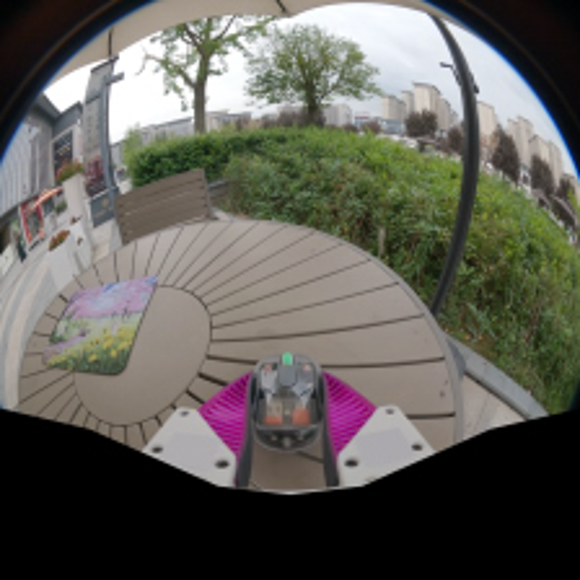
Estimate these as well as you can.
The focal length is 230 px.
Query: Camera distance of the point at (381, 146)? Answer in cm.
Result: 236.5
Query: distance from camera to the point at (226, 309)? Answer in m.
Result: 0.305
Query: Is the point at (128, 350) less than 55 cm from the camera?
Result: yes
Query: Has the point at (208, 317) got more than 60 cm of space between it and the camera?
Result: no
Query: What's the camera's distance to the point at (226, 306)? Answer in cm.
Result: 31.0
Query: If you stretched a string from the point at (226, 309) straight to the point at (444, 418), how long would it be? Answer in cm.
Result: 30.3
